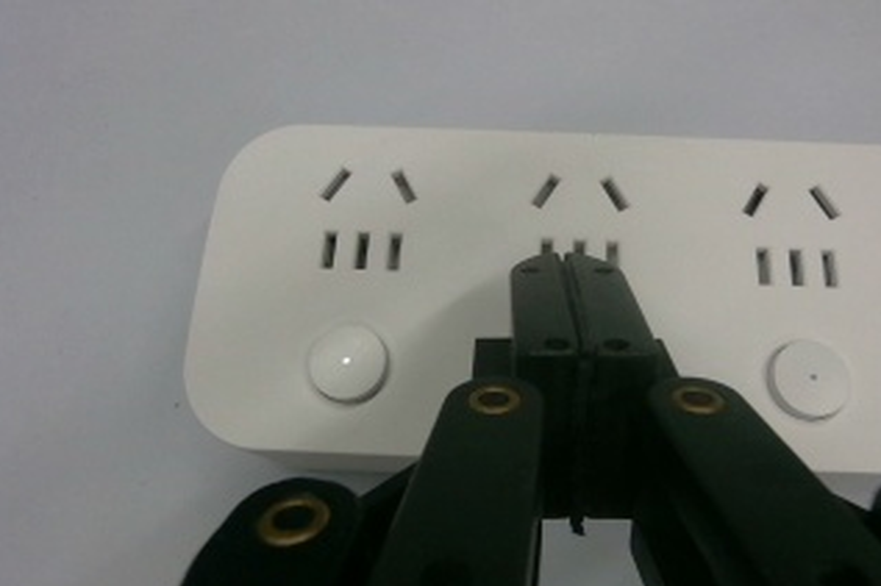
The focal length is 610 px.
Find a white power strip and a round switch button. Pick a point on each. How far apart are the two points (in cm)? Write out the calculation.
White power strip: pixel (868, 281), depth: about 11.6 cm
Round switch button: pixel (348, 354), depth: about 11.1 cm
Gap across the image: about 10.0 cm
Depth gap = 11.6 - 11.1 = 0.5 cm
Total distance = sqrt(gap across the image^2 + depth gap^2) = sqrt(10.0^2 + 0.5^2) = 10.0 cm
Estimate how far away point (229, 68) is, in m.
0.17
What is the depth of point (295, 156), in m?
0.12
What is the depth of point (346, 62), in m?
0.17
